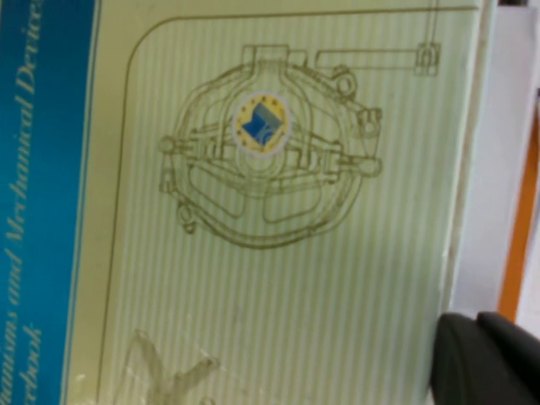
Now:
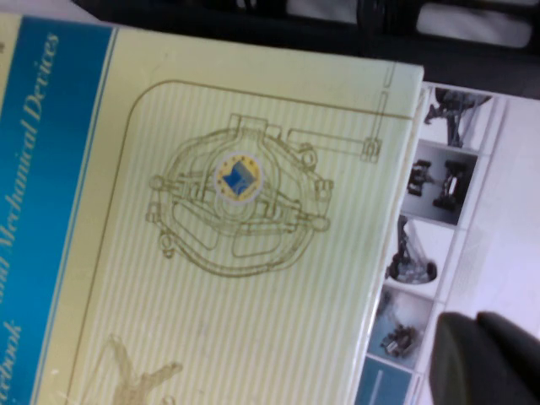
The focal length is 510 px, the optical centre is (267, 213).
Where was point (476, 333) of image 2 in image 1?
on the gripper
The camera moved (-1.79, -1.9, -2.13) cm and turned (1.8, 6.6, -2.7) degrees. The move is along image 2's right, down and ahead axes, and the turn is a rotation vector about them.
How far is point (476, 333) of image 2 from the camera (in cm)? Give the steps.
Match in image 1: it moves with the camera, so can't triangulate
Depth ≈ 10.2 cm
